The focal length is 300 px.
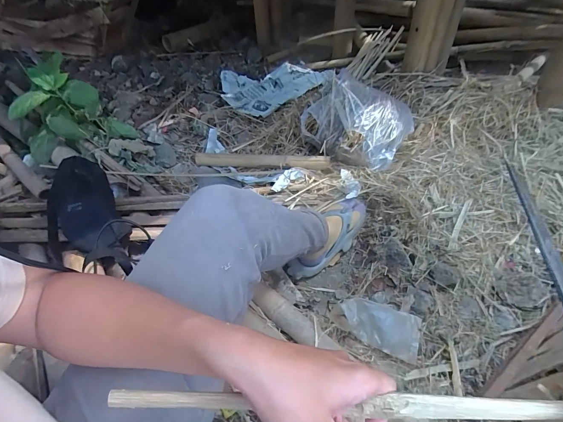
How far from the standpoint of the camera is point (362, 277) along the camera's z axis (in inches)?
29.24

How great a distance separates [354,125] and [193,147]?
1.933 feet

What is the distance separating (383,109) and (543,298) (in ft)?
1.93

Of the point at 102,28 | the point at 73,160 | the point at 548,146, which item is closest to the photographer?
the point at 73,160

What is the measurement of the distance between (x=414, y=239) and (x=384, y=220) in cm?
9.0

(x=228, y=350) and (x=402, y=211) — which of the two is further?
(x=402, y=211)

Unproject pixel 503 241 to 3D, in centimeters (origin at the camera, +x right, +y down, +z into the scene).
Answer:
(54.8, 7.6, 76.4)

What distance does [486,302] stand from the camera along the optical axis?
2.198 feet

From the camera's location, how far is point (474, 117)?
989 mm

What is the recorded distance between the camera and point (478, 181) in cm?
87.7

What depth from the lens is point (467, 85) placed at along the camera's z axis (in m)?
1.04

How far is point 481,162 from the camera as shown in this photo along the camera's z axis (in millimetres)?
910

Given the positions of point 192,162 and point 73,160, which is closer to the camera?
point 73,160

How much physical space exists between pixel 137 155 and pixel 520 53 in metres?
1.65

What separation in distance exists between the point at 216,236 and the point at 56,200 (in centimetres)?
63.4

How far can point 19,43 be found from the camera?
158.4 cm

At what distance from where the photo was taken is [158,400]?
0.780 feet

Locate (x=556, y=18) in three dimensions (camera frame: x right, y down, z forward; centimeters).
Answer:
(106.7, -74.9, 122.7)

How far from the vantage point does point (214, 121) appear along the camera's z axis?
4.084 ft

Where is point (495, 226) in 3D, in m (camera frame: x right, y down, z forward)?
(0.544, 0.040, 0.789)

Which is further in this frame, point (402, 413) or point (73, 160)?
point (73, 160)

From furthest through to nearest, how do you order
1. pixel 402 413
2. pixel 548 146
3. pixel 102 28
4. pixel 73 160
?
pixel 102 28 > pixel 548 146 > pixel 73 160 > pixel 402 413

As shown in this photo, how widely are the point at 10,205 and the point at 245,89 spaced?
3.215ft
